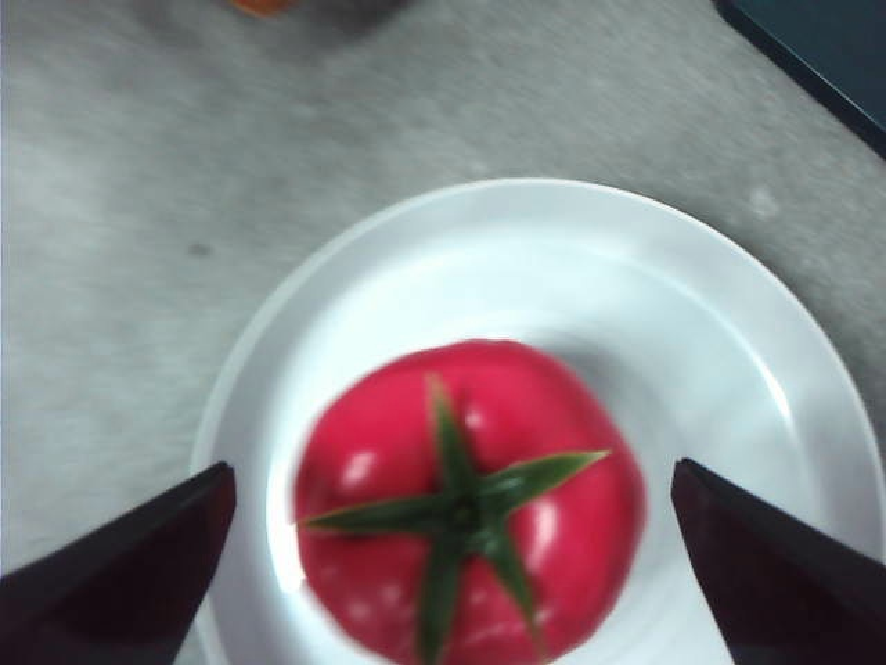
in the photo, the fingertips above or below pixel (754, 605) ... Above.
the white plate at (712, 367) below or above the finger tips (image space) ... Above.
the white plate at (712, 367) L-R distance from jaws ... Right by 7 centimetres.
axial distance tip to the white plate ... 6 centimetres.
